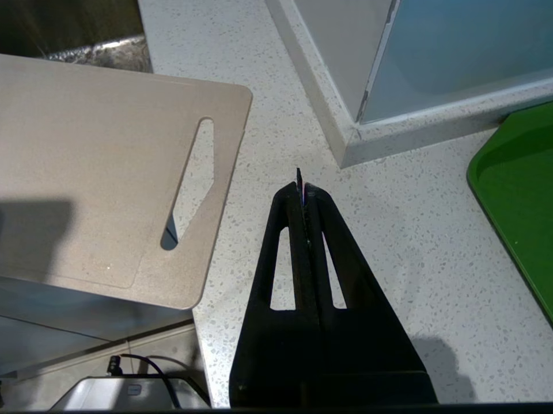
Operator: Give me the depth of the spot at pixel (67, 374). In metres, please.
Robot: 1.223 m
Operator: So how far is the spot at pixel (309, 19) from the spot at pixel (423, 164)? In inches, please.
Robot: 7.9 in
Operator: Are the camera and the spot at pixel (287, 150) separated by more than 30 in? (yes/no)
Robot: no
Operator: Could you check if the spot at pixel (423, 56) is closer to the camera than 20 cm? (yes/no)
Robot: no
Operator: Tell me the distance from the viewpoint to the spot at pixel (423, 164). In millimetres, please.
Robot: 406 mm
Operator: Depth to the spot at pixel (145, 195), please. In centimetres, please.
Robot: 38.7 cm
